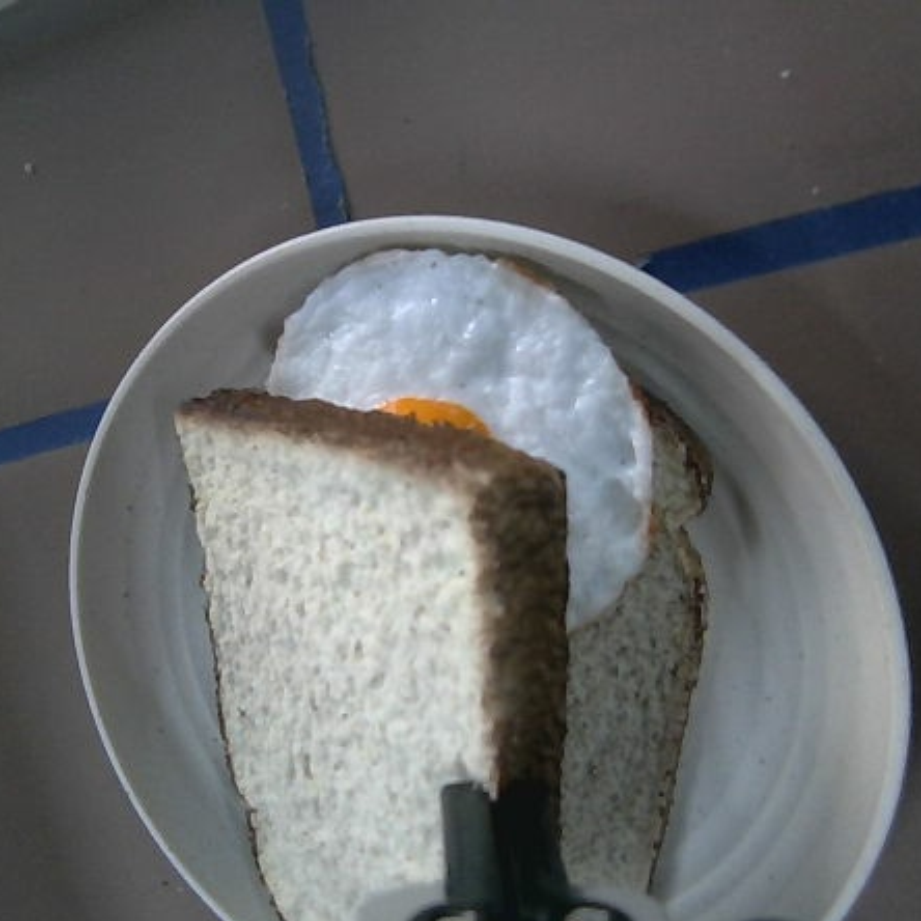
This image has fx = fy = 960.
- left or right from the jaws to the bread at (355, 685): left
- the bread at (355, 685) up/down offset (gripper frame): 0.024 meters up
- forward reach from the fingertips to the plate at (791, 685): 0.051 meters
- tool-frame up/down offset to the plate at (791, 685): 0.011 meters up
